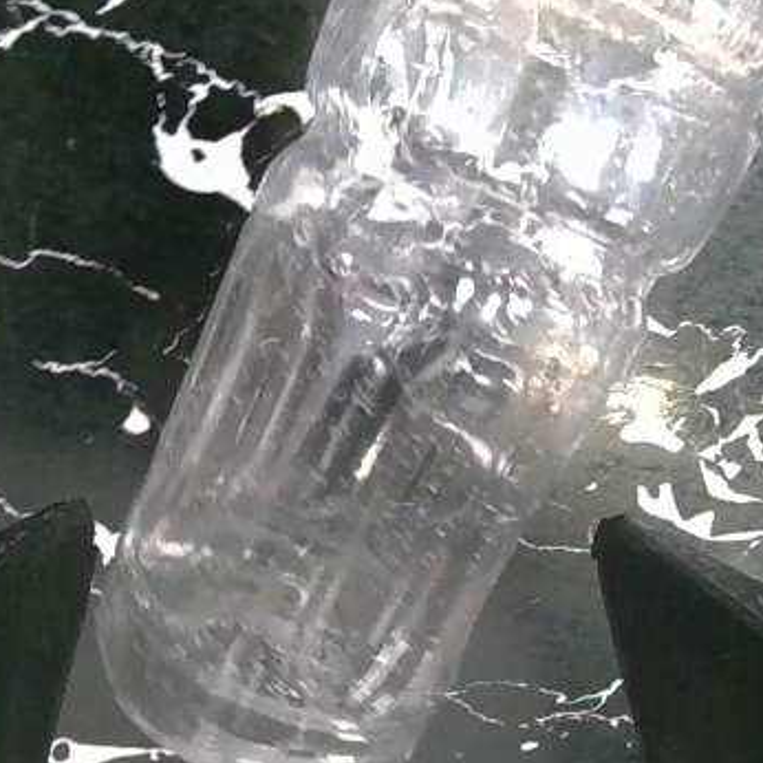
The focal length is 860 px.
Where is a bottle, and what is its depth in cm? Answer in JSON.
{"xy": [547, 67], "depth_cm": 14.6}
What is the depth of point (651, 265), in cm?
17.0
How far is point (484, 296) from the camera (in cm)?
16.0
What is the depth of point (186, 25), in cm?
15.0
